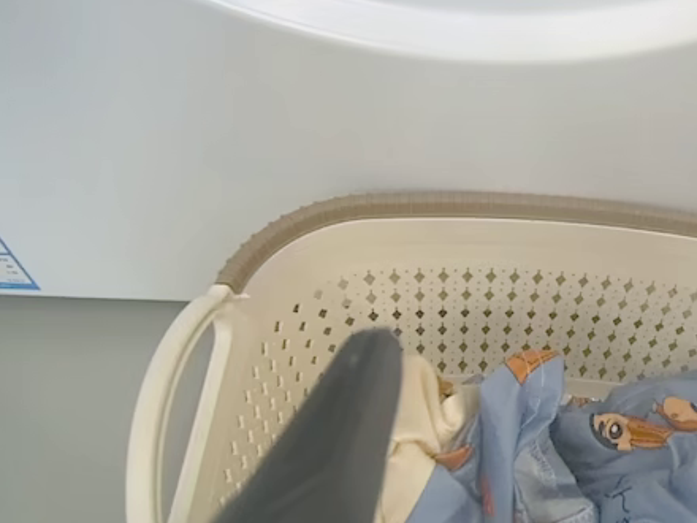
Q1. I wonder if point (328, 221) is further away from the camera than point (491, 53).
a: Yes
b: No
A1. a: Yes

Q2. Which one is more in the foreground, point (51, 487) or point (445, 84)?
a: point (445, 84)
b: point (51, 487)
A2. a: point (445, 84)

Q3. how far apart point (491, 53) and point (54, 133)
a: 39.0 cm
b: 27.7 cm
c: 19.6 cm
A3. c: 19.6 cm

Q4. How far is point (51, 487) located from point (19, 27)?
a: 24.5 cm
b: 14.0 cm
A4. a: 24.5 cm

Q5. How far away does point (19, 27) sit from the point where this was shot?
a: 17.4 cm
b: 8.9 cm
c: 4.5 cm
d: 34.1 cm
A5. d: 34.1 cm

Q6. Let me know the depth of point (54, 133).
a: 38.8 cm
b: 12.6 cm
c: 26.6 cm
d: 18.3 cm
A6. a: 38.8 cm

Q7. i need the depth for point (422, 322)
a: 43.5 cm
b: 26.8 cm
A7. a: 43.5 cm

